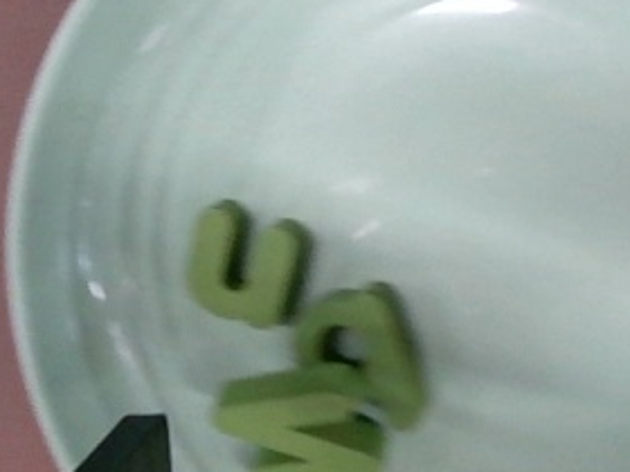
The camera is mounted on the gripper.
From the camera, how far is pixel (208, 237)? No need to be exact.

~0.20 m.

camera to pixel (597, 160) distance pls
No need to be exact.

~0.17 m.

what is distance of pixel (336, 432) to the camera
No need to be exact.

~0.19 m.

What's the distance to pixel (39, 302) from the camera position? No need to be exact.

~0.20 m.

